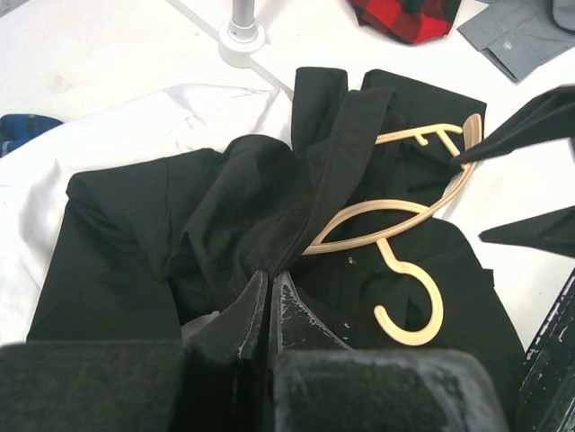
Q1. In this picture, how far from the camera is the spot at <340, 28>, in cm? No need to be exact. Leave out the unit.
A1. 46

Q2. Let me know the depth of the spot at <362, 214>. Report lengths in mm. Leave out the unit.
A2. 307

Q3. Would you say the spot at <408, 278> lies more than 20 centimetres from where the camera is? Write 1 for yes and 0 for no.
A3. 1

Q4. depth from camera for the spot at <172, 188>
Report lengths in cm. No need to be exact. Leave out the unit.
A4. 28

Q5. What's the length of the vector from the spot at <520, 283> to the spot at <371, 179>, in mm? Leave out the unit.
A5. 221

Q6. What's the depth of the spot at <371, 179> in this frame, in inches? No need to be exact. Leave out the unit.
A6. 13

